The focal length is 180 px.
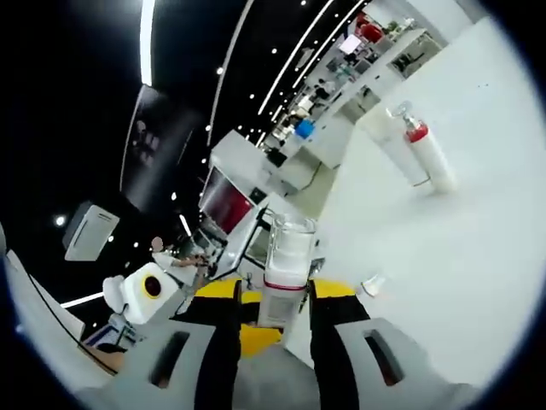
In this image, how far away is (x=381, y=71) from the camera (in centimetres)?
139.6

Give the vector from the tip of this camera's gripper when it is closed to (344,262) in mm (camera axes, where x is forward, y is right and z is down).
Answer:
(237, 143, 79)

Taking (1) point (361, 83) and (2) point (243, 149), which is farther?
(2) point (243, 149)

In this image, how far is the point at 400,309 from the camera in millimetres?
176

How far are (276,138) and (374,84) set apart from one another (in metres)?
3.602

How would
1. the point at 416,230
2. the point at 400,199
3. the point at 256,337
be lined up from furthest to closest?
the point at 400,199 > the point at 416,230 > the point at 256,337

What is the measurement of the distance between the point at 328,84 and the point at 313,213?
436.5 cm

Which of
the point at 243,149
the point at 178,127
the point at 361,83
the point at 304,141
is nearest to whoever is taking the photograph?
the point at 178,127

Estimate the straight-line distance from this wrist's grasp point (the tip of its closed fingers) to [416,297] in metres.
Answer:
0.203

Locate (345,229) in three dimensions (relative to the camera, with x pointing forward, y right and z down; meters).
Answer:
(0.444, 0.186, 0.071)

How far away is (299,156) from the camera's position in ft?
12.620

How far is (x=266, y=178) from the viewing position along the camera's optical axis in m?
4.714

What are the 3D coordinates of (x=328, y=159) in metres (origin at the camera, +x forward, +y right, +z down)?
(3.053, 0.945, -0.761)

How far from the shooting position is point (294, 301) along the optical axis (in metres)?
0.104

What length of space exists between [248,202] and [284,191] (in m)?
4.116

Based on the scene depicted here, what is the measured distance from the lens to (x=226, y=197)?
709 mm

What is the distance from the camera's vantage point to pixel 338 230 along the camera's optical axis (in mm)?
475

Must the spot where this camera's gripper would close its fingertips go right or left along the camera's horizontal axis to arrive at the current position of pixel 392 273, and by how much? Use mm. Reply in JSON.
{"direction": "right", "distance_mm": 181}

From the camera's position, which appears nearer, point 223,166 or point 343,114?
point 343,114

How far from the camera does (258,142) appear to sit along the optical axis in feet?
16.852

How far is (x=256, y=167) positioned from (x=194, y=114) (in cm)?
426.4

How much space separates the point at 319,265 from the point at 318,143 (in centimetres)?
277.0

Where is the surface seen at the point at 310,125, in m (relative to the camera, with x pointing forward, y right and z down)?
(2.987, 0.631, -1.360)

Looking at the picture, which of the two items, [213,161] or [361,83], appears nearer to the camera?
[361,83]

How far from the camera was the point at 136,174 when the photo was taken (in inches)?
25.81

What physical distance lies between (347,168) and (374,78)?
5.999 ft

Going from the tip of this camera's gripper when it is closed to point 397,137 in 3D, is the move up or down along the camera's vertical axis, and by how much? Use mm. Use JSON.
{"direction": "up", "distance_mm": 152}
